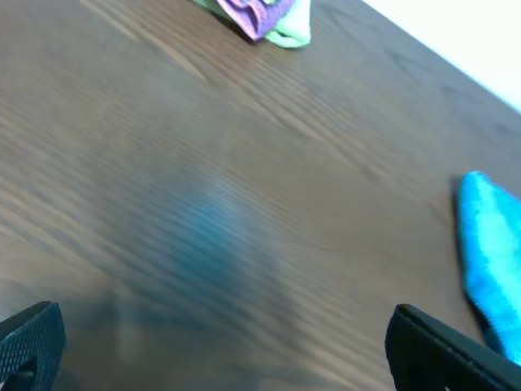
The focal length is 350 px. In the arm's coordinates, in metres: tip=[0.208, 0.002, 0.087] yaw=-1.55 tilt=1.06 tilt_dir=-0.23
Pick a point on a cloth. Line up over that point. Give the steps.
Cloth: pixel (512, 238)
Where the gripper would land: (134, 361)
Error right in the picture ≈ 0.340 m
Error up in the picture ≈ 0.122 m
Picture right, in the arm's axes = (cos(yaw), sin(yaw)) = (cos(-1.55), sin(-1.55)) = (0.021, -1.000)
Picture up, in the arm's axes = (-sin(yaw), cos(yaw)) = (1.000, 0.021)
Move = error right × picture right + error up × picture up = 0.340 × (0.021, -1.000) + 0.122 × (1.000, 0.021) = (0.129, -0.337) m
Goal = tip + move = (0.208, 0.002) + (0.129, -0.337) = (0.337, -0.335) m
Length of the move = √(0.129² + (-0.337)²) = 0.361 m
Already lined up (within 0.02 m)? 0.361 ≥ 0.02, so no
